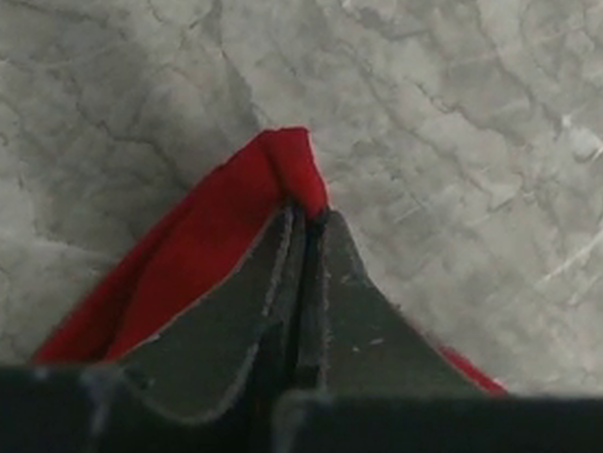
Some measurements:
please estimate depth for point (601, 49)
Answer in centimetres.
19.6 centimetres
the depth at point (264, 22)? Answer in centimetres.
16.1 centimetres
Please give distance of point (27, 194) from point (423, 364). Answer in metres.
0.095 metres
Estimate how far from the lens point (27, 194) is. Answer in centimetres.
15.5 centimetres
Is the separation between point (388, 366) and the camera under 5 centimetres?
no
